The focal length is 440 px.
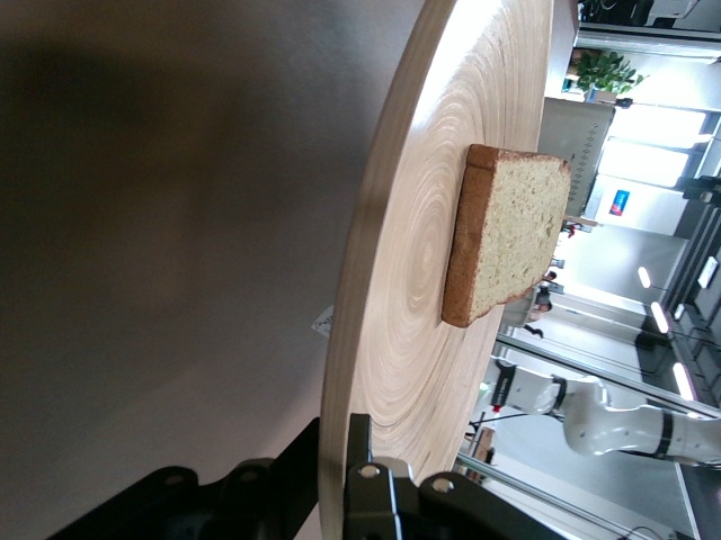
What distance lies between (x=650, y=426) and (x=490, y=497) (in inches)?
44.71

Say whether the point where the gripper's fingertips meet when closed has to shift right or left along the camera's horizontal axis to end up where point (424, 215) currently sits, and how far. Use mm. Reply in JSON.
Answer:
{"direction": "right", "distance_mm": 35}

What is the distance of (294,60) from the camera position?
0.220 m

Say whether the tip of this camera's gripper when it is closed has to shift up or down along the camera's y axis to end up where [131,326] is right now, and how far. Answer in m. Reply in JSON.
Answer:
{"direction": "up", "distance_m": 0.041}

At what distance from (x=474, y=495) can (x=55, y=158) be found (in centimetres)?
15.3

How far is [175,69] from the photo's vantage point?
0.527ft

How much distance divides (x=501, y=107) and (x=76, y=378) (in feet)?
0.771

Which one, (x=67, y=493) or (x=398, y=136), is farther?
(x=67, y=493)

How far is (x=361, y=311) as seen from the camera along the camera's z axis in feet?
0.368

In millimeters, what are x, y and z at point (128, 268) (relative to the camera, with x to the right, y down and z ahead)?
(-91, -3, 168)

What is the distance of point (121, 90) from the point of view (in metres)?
0.145

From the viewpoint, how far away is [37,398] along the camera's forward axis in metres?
0.150

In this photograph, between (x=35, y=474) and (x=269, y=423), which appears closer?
(x=35, y=474)

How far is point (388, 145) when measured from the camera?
0.364 feet

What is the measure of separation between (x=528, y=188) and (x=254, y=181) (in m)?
0.147

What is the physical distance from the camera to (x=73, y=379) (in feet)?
0.526

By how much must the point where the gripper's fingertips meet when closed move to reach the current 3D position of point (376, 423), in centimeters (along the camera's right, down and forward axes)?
(1.6, 0.1, 2.2)

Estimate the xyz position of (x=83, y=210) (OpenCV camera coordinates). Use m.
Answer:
(-0.094, -0.021, 0.145)

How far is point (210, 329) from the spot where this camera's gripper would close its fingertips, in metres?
0.096

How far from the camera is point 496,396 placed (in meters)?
1.107

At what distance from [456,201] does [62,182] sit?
0.160 meters

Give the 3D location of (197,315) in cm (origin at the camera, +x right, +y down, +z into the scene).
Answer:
(-8.0, 2.0, 21.1)

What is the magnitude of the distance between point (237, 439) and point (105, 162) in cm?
19.3

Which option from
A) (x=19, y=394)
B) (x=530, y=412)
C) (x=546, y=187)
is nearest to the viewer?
(x=19, y=394)

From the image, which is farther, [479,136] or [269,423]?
[269,423]

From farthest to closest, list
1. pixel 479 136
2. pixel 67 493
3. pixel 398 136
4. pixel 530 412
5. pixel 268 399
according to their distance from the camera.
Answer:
pixel 530 412, pixel 268 399, pixel 479 136, pixel 67 493, pixel 398 136

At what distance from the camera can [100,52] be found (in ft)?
0.445
